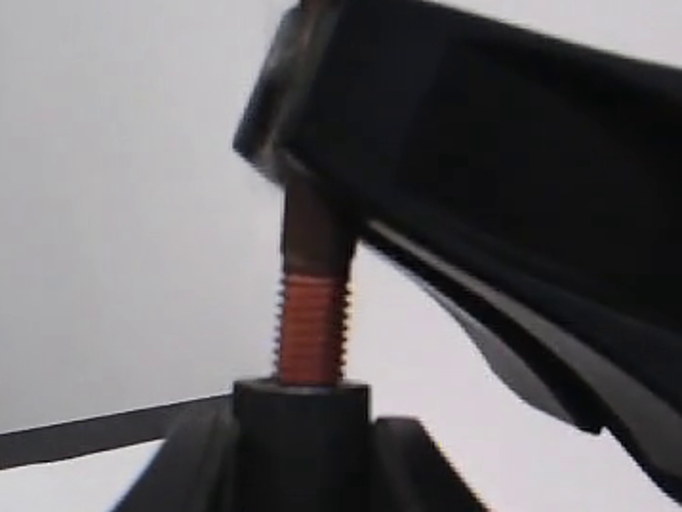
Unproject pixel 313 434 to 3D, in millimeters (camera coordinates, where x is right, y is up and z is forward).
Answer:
(-3, -21, 112)

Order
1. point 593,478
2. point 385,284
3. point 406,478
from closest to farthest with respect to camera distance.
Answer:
1. point 406,478
2. point 593,478
3. point 385,284

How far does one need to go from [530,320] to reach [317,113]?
35 millimetres

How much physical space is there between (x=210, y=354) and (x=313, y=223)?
0.910 meters

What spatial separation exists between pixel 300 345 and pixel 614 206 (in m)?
0.040

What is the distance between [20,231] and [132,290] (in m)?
0.229

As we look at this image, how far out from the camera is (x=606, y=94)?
112 mm

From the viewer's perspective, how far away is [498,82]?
0.106 meters

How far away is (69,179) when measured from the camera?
3.742 ft

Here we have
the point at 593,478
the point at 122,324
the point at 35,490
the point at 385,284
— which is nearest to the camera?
the point at 35,490

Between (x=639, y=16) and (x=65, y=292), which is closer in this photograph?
(x=639, y=16)

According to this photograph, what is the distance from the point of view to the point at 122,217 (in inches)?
42.61

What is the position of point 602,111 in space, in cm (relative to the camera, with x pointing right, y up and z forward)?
(3.0, 1.7, 11.2)

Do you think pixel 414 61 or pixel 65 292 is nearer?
pixel 414 61

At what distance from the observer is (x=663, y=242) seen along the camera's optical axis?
114mm

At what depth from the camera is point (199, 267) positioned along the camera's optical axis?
1.011 meters

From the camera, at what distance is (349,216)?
0.110 meters

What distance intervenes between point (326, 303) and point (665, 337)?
38mm

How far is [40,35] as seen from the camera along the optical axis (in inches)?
45.70

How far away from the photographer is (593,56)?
110 mm

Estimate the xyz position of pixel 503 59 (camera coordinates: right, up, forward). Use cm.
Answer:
(1.8, 2.2, 10.7)

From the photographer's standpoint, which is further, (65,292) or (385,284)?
(65,292)
